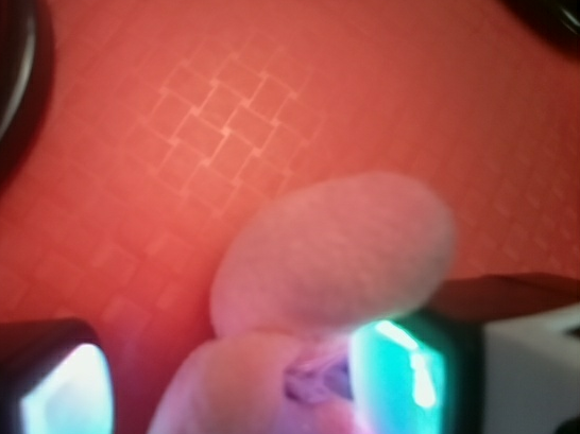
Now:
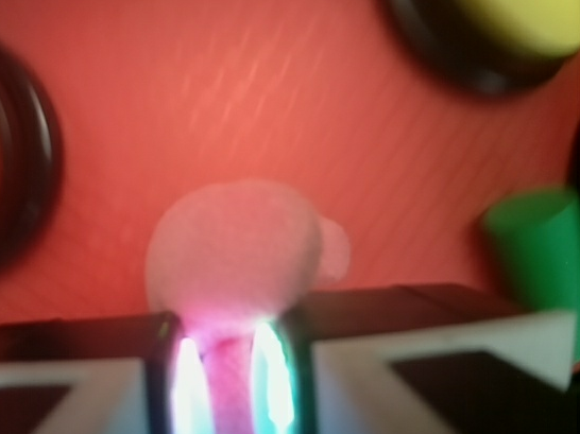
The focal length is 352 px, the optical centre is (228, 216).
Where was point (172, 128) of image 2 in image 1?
[252, 35]
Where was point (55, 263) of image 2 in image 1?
[61, 226]
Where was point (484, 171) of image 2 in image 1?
out of view
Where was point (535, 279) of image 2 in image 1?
out of view
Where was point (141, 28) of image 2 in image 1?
out of view
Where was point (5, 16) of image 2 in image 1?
out of view
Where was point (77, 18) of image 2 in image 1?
out of view
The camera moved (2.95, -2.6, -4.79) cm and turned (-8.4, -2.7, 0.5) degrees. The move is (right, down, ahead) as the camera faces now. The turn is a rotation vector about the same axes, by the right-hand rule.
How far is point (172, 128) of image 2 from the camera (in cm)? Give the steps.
Match in image 1: (252, 35)
Lens distortion: small
Without the rotation = (252, 35) rotated by (8.4, 2.7, -0.5) degrees = (270, -37)
Parallax in y = -37 - 128 = -165 px
Pixels from centre = -37 - 216 = -253 px
Depth = (focal length · move down - pixels from centre · move ahead) / parallax = (352 · (-2.6) - (-253) · (-4.79)) / (-165) = (-915.2 - 1211.87) / (-165) = -2127.07 / (-165) = 12.9 cm
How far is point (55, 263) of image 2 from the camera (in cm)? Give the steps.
Match in image 1: (61, 226)
Lens distortion: small
Without the rotation = (61, 226) rotated by (8.4, 2.7, -0.5) degrees = (80, 176)
Parallax in y = 176 - 263 = -87 px
Pixels from centre = 176 - 216 = -40 px
Depth = (focal length · move down - pixels from centre · move ahead) / parallax = (352 · (-2.6) - (-40) · (-4.79)) / (-87) = (-915.2 - 191.6) / (-87) = -1106.8 / (-87) = 12.7 cm
